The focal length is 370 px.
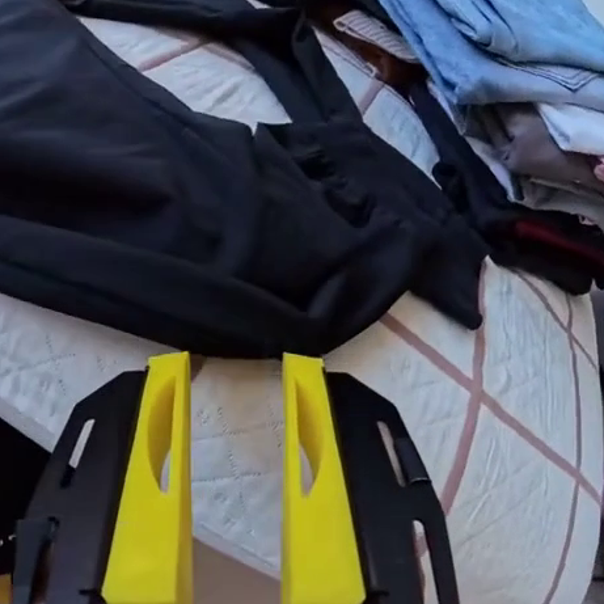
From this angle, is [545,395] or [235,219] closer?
[235,219]

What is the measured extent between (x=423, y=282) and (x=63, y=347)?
0.820ft

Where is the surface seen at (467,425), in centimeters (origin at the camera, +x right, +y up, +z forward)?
(12.2, -8.1, 24.3)

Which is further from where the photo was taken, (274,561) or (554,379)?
(554,379)

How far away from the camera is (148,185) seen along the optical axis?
0.649 ft

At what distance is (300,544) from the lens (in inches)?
2.37

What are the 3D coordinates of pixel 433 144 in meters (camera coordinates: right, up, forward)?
(0.172, 0.212, 0.465)

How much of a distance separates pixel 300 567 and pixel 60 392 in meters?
0.175

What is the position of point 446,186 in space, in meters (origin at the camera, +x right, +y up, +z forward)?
(0.163, 0.136, 0.407)

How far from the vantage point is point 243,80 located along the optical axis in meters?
0.332

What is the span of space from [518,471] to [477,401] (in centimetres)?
7.1

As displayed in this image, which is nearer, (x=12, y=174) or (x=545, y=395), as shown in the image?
(x=12, y=174)

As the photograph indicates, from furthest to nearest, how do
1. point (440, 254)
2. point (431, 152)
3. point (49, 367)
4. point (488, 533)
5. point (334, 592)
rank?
point (431, 152) → point (440, 254) → point (488, 533) → point (49, 367) → point (334, 592)

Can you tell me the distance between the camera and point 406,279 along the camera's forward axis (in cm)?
24.1

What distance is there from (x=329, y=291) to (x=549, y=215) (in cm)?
29.7

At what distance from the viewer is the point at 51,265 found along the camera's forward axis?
0.168 metres

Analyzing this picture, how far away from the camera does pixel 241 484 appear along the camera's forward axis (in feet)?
0.579

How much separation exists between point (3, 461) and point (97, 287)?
0.214m

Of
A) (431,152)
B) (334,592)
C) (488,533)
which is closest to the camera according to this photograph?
(334,592)

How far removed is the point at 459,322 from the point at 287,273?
0.535 feet

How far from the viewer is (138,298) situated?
6.82 inches

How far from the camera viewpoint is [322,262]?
21.6 centimetres

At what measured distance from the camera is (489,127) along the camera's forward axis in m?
0.342
